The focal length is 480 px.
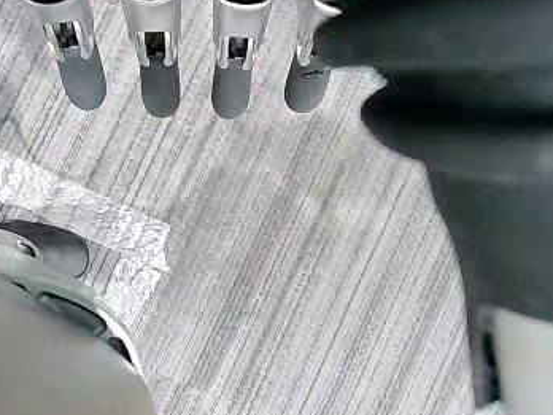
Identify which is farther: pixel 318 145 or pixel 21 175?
pixel 318 145

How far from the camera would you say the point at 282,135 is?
2.018ft

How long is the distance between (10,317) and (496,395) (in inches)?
4.63

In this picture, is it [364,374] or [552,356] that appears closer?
[552,356]

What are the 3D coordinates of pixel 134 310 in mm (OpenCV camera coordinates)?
(-172, 125, 567)

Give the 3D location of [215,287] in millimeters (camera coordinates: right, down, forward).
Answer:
(-78, 99, 600)

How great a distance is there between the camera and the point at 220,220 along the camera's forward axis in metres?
0.595

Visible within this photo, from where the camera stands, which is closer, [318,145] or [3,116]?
[3,116]

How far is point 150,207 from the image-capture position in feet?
1.849

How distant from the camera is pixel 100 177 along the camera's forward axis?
21.31 inches

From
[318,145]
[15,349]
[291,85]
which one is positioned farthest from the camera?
[318,145]

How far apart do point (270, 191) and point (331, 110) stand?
0.437 ft

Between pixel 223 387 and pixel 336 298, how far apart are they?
0.186 m

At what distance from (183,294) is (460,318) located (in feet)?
1.318

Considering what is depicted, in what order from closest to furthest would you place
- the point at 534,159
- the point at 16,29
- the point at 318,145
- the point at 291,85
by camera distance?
the point at 534,159, the point at 291,85, the point at 16,29, the point at 318,145

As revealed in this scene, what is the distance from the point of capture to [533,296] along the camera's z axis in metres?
0.060

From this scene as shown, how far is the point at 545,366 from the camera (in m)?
0.062

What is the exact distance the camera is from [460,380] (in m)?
0.743

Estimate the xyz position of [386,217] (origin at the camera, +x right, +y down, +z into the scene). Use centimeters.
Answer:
(14.6, 1.2, 67.7)

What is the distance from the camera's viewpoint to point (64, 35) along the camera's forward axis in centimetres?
13.1

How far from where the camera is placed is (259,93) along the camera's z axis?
0.602 metres

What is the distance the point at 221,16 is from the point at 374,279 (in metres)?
0.577

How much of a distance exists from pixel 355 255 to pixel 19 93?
46.5 centimetres
